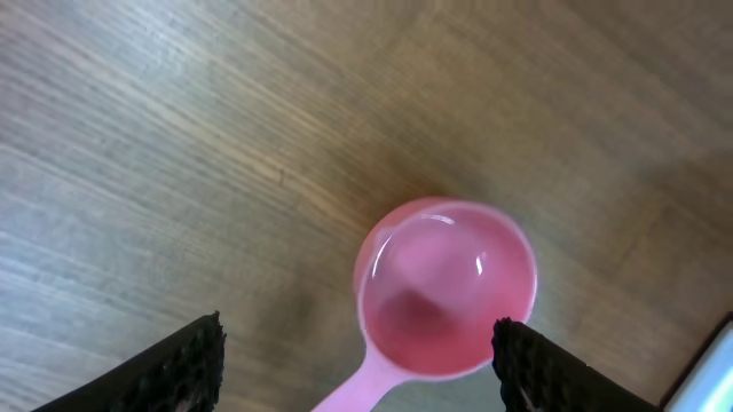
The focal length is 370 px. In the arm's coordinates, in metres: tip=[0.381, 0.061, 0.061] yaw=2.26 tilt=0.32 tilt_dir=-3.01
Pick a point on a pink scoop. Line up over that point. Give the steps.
Pink scoop: pixel (447, 270)
Going straight down, the gripper lands at: (336, 253)
Offset right in the image ≈ 0.051 m
Offset up in the image ≈ -0.009 m
Image right, in the arm's axes = (cos(yaw), sin(yaw)) = (cos(2.26), sin(2.26)) = (-0.636, 0.772)
Image up, in the arm's axes = (-sin(yaw), cos(yaw)) = (-0.772, -0.636)
Move = offset right × image right + offset up × image up = 0.051 × (-0.636, 0.772) + (-0.009) × (-0.772, -0.636) = (-0.025, 0.045) m
Target = tip + move = (0.381, 0.061) + (-0.025, 0.045) = (0.356, 0.106) m
Length of the move = √((-0.025)² + 0.045²) = 0.051 m
Lined up before moving (within 0.02 m)? 0.051 ≥ 0.02, so no
